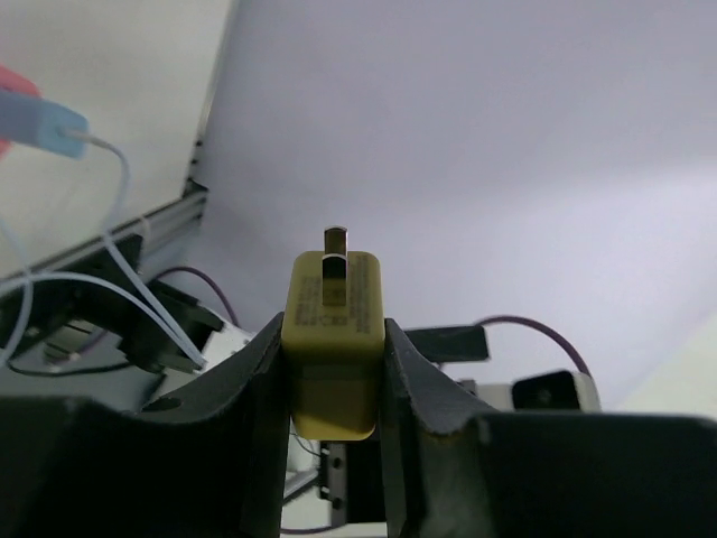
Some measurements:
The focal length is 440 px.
camera to the spot at (90, 432) distance pls
[m] Return JSON. -> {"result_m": 0.03}
Which one is closer up, the spot at (117, 123) or the spot at (641, 332)? Return JSON. -> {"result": "spot at (117, 123)"}
Give me the depth of the spot at (277, 126). [m] Return JSON. -> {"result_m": 0.67}
What distance is the spot at (595, 17) from the camera at? [m] Return JSON. -> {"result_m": 0.56}
need distance the spot at (641, 332) to the spot at (595, 17)
[m] Return JSON. -> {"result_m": 0.49}
How far into the scene is the spot at (379, 179), counting from the camera? [m] Return JSON. -> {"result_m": 0.68}
